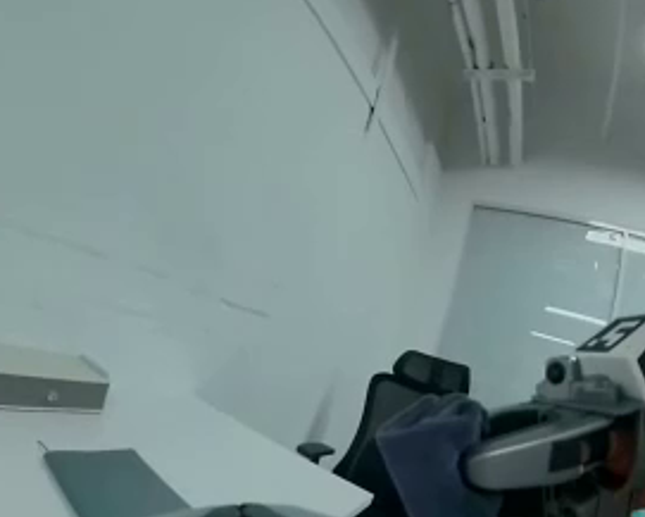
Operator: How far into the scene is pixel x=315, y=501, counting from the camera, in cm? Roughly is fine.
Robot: Approximately 55 centimeters.
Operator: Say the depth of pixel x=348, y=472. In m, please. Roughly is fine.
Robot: Approximately 1.40 meters.
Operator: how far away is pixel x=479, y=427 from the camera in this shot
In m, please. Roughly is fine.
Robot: Approximately 0.20 meters.
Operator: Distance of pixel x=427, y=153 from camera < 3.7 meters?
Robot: Yes.
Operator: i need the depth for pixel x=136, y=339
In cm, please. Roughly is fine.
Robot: Approximately 77 centimeters.
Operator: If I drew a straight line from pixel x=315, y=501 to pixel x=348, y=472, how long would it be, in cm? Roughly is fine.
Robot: Approximately 99 centimeters.
